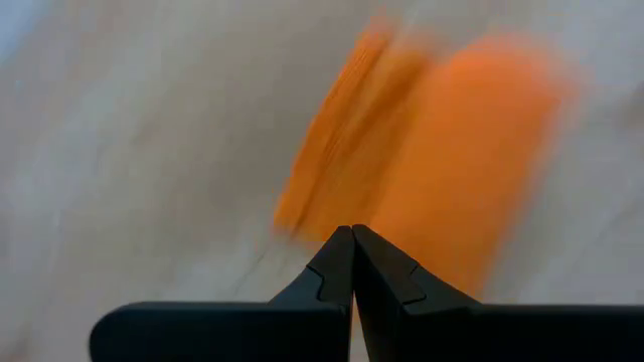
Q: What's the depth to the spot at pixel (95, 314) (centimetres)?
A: 14.7
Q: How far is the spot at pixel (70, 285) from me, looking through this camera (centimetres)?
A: 14.5
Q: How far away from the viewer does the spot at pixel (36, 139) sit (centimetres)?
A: 13.8
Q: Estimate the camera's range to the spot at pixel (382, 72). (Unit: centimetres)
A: 14.9
